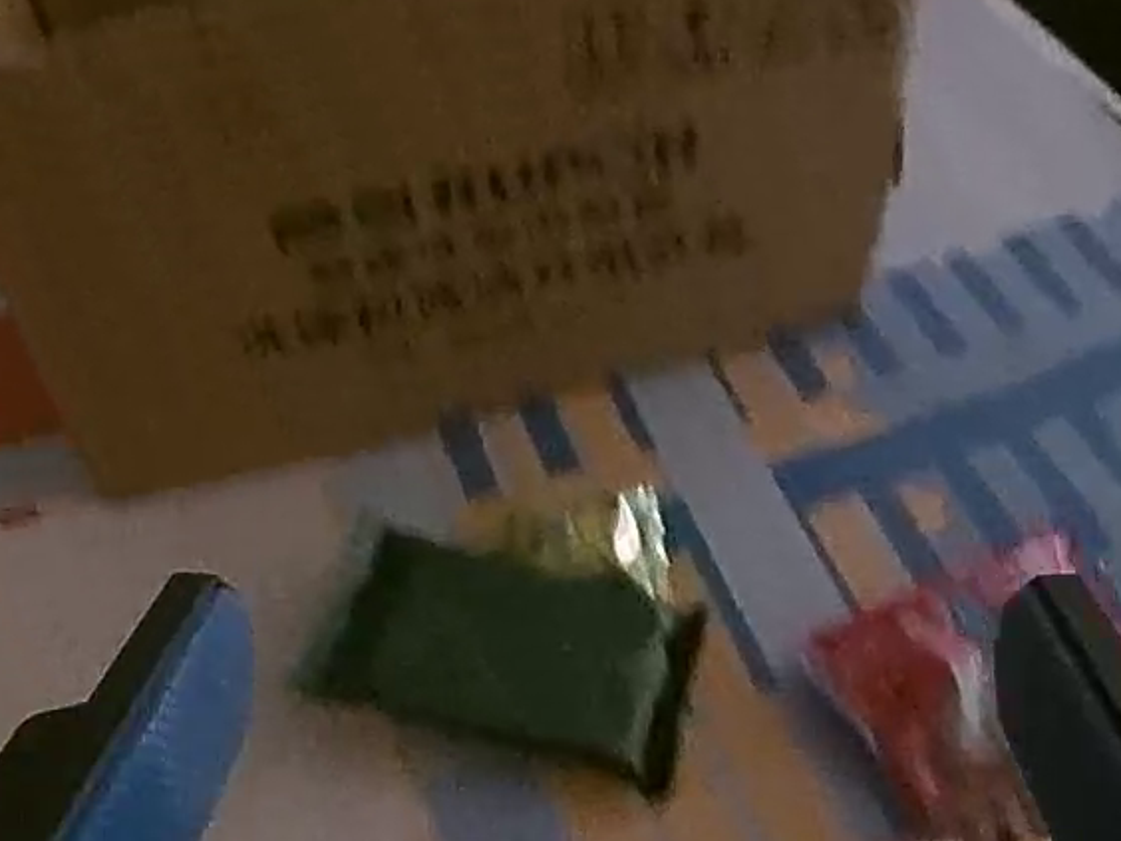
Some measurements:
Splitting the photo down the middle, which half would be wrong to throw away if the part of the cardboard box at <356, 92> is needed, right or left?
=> Left.
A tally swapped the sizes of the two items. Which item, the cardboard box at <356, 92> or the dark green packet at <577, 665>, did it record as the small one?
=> The cardboard box.
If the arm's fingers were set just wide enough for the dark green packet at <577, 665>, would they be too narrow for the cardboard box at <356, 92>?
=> Yes.
